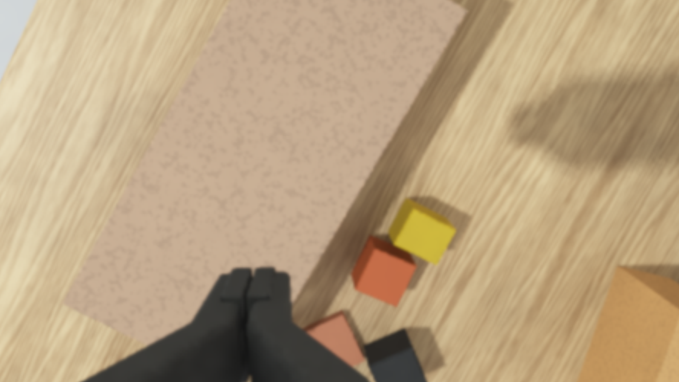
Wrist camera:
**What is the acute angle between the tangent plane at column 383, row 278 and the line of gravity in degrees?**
90°

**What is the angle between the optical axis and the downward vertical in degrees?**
14°

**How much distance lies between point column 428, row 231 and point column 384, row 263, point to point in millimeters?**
32 mm

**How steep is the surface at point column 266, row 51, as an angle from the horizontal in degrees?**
0°

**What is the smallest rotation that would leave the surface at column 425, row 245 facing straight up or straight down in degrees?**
0°

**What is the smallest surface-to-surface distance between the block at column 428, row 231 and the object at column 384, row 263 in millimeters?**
6 mm

